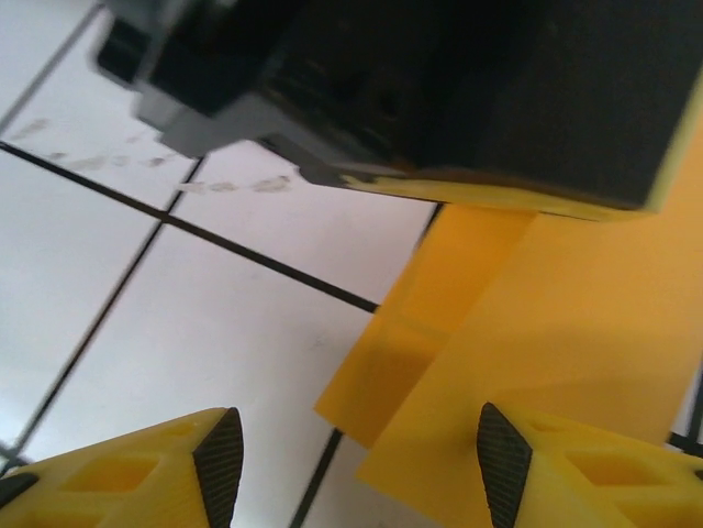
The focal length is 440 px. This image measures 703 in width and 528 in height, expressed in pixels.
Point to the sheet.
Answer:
[527,329]

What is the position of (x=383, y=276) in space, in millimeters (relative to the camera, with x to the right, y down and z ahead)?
(12, 3, 159)

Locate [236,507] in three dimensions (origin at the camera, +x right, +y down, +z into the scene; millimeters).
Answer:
(-37, 77, 139)

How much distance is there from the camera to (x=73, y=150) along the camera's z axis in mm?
192

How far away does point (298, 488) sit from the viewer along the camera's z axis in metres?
0.14

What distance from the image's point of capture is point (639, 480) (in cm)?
6.4

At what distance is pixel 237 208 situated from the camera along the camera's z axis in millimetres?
174

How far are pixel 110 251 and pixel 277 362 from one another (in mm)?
84

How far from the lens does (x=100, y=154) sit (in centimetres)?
18.9

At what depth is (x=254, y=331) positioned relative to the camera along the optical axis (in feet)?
0.52

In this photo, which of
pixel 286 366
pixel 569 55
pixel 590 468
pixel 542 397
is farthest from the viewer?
pixel 286 366

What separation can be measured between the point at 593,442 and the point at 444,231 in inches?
3.97

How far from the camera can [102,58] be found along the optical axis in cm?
6.4

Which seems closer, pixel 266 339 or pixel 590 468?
pixel 590 468

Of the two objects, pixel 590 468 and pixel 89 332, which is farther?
pixel 89 332

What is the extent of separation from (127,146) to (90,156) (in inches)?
0.68

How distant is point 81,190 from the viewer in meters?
0.18
